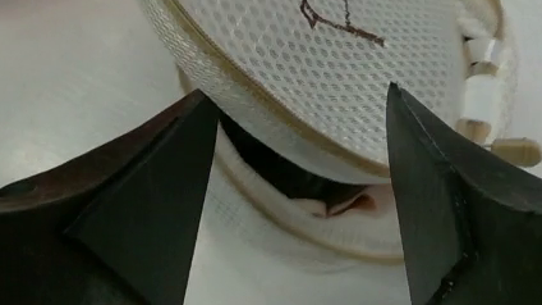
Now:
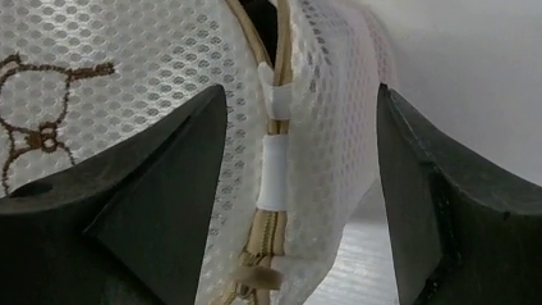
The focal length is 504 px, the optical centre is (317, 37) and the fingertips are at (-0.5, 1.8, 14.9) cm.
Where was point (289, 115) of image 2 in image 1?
[498, 65]
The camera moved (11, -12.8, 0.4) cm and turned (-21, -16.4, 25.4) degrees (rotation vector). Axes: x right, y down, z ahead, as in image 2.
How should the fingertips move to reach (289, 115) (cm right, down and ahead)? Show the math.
In image 1: (498, 65)
Lens distortion: small
With the camera's turn undone = (498, 65) rotated by (21, 16.4, -25.4) degrees = (653, -275)
Shift in y = -275 - 115 = -390 px
Pixels from centre = -275 - 37 = -312 px
Depth = (focal length * move down - pixels from centre * move ahead) / shift = (504 * (-12.8) - (-312) * 0.4) / (-390) = (-6451.2 - (-124.8)) / (-390) = -6326.4 / (-390) = 16.2 cm
Right of the camera = (x - centre x) * depth / focal length = (289 - 317) * 16.2 / 504 = -0.9 cm
Down from the camera = (y - centre y) * depth / focal length = (115 - 37) * 16.2 / 504 = 2.5 cm
From the fingertips = (right, down, depth) - fingertips = (-0.9, 2.5, 16.2) - (-0.5, 1.8, 14.9) = (-0.4, 0.7, 1.3) cm
Between the fingers? maybe
